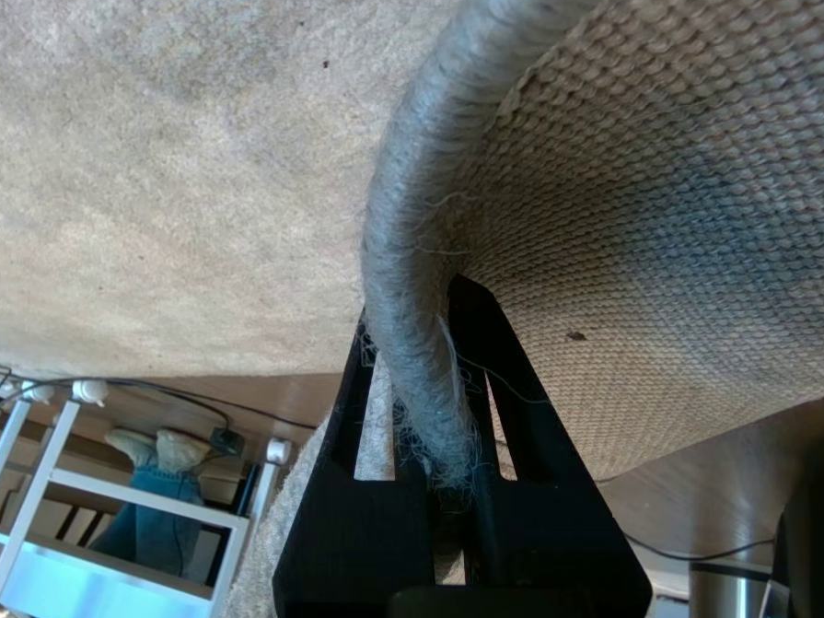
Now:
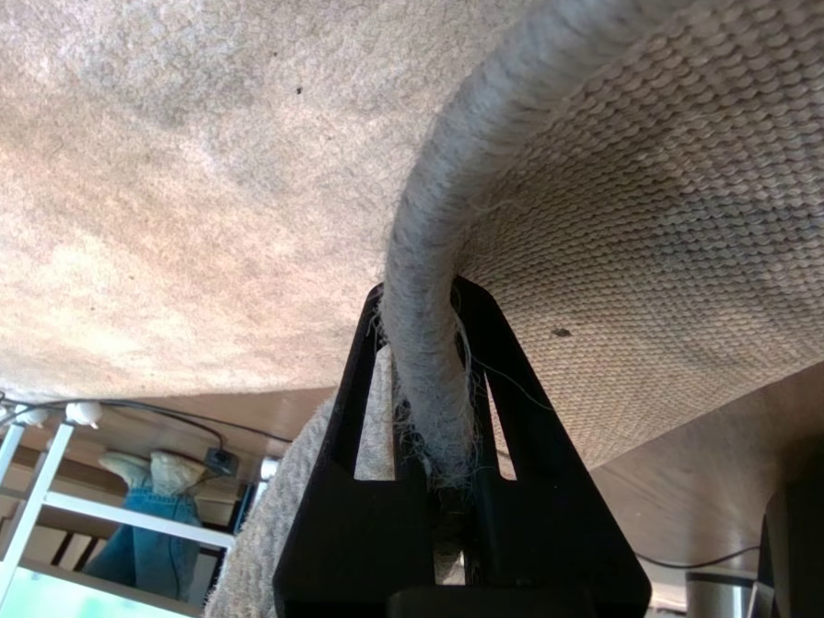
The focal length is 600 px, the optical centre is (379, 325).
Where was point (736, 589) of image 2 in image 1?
[741, 582]
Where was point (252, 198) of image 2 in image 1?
[270, 178]
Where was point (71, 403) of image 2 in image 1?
[77, 381]
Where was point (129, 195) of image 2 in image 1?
[140, 173]
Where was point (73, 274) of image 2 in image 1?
[81, 253]
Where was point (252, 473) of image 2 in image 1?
[257, 454]
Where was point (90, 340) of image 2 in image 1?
[98, 319]
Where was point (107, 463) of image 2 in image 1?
[113, 440]
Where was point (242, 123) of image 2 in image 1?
[263, 99]
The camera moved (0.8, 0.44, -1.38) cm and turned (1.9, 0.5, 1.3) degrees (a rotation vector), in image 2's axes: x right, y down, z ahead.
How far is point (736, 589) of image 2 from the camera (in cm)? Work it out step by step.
In image 1: (741, 582)
Lens distortion: small
Corrected for the turn = (741, 582) rotated by (-1.9, -0.5, -1.3) degrees = (745, 596)
Shift in x = 745 - 736 = 9 px, too small to triangulate
Depth by eye ~ 123.5 cm
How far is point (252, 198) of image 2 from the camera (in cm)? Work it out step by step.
In image 1: (270, 178)
Lens distortion: small
Corrected for the turn = (270, 178) rotated by (-1.9, -0.5, -1.3) degrees = (262, 201)
Shift in x = 262 - 252 = 10 px
Pixels from centre = 262 - 379 = -117 px
Depth = (focal length * move right - pixels from centre * move ahead) / shift = (600 * 0.8 - (-117) * (-1.38)) / 10 = (480 - 161.46) / 10 = 318.54 / 10 = 31.9 cm
